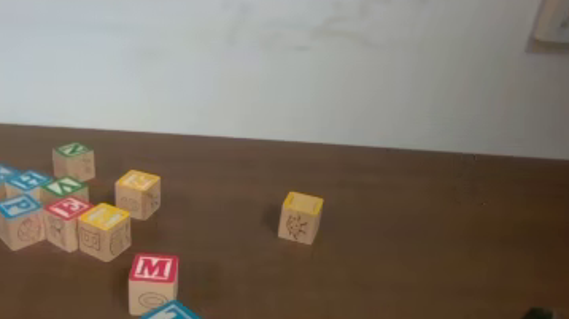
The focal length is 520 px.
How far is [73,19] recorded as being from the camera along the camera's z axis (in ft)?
1.825

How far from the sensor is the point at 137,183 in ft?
1.446

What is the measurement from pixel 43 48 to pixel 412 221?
1.444ft

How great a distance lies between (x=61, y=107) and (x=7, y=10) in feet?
0.404

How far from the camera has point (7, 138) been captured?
21.81 inches

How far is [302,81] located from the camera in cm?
61.9

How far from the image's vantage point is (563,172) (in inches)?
25.73

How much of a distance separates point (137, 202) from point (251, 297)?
0.139 m

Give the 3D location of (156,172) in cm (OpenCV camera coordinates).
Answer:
(-13.5, 1.3, 52.8)

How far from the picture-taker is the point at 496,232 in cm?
50.6

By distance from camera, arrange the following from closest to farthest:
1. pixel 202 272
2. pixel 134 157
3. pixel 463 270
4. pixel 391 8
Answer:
pixel 202 272 → pixel 463 270 → pixel 134 157 → pixel 391 8

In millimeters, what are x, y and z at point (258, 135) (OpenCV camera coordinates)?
(-35, -29, 642)

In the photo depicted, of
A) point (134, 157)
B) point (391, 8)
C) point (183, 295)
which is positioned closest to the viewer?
point (183, 295)

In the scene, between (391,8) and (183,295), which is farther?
(391,8)

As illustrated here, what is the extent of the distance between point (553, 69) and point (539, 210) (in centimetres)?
18.2

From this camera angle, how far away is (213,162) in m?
0.564

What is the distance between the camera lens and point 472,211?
21.24 inches

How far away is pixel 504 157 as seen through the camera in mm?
674

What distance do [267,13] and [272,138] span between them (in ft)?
0.491

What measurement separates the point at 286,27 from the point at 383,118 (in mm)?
163

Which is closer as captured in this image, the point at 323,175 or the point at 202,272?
the point at 202,272

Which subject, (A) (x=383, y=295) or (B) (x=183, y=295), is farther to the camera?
(A) (x=383, y=295)

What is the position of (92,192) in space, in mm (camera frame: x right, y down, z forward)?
(-185, 32, 475)
